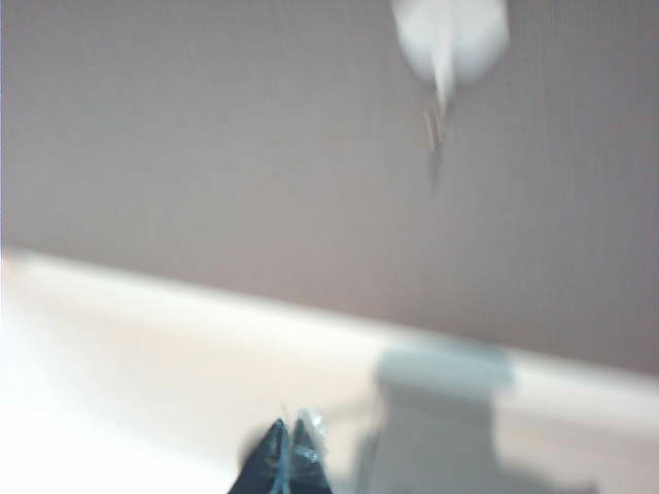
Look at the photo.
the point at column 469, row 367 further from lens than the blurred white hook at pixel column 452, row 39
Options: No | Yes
Yes
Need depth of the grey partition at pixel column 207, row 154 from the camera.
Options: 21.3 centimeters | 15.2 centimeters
21.3 centimeters
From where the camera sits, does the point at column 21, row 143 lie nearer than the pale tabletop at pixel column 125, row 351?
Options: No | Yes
Yes
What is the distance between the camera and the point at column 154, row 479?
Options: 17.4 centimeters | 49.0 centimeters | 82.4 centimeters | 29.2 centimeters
29.2 centimeters
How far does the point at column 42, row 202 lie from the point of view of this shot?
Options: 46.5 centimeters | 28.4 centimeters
28.4 centimeters
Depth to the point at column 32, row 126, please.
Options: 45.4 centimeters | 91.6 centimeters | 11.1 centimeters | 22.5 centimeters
22.5 centimeters
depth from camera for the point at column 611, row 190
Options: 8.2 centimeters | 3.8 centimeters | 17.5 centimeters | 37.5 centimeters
17.5 centimeters
